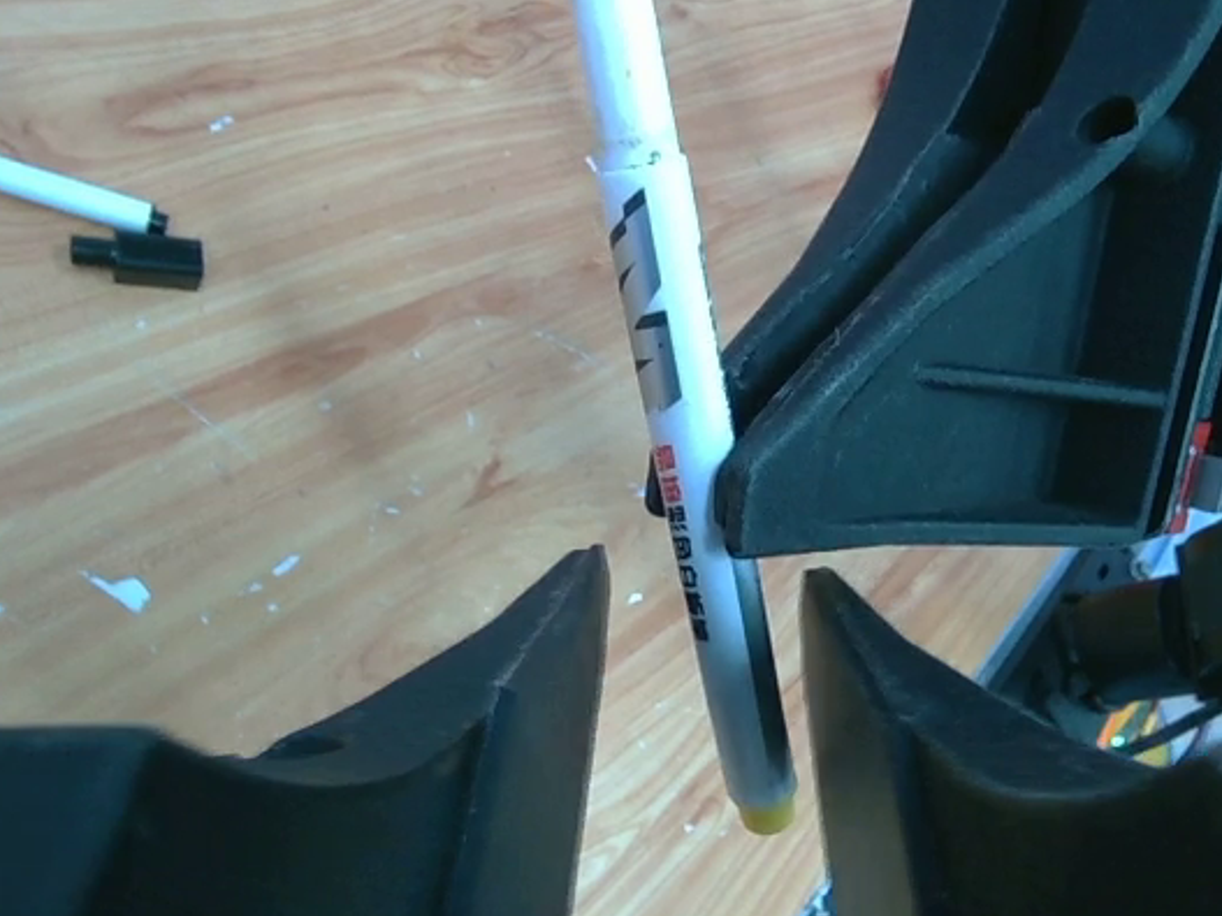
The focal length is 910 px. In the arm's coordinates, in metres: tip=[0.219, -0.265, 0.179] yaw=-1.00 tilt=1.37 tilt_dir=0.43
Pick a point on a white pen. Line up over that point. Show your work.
White pen: pixel (638, 163)
Where the gripper would land: (698, 580)
Error right in the picture ≈ -0.048 m
Error up in the picture ≈ 0.020 m
Picture right, in the arm's axes = (cos(yaw), sin(yaw)) = (cos(-1.00), sin(-1.00)) = (0.540, -0.841)
Picture up, in the arm's axes = (-sin(yaw), cos(yaw)) = (0.841, 0.540)
Move = error right × picture right + error up × picture up = -0.048 × (0.540, -0.841) + 0.020 × (0.841, 0.540) = (-0.009, 0.051) m
Goal = tip + move = (0.219, -0.265) + (-0.009, 0.051) = (0.210, -0.214) m
Distance to move = √((-0.009)² + 0.051²) = 0.052 m
Lined up before the move (within 0.02 m)? 0.052 ≥ 0.02, so no
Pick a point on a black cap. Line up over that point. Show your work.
Black cap: pixel (144, 260)
Where the gripper would land: (698, 580)
Error right in the picture ≈ -0.095 m
Error up in the picture ≈ 0.117 m
Picture right, in the arm's axes = (cos(yaw), sin(yaw)) = (cos(-1.00), sin(-1.00)) = (0.540, -0.841)
Picture up, in the arm's axes = (-sin(yaw), cos(yaw)) = (0.841, 0.540)
Move = error right × picture right + error up × picture up = -0.095 × (0.540, -0.841) + 0.117 × (0.841, 0.540) = (0.047, 0.143) m
Goal = tip + move = (0.219, -0.265) + (0.047, 0.143) = (0.266, -0.122) m
Distance to move = √(0.047² + 0.143²) = 0.151 m
Lined up before the move (within 0.02 m)? 0.151 ≥ 0.02, so no
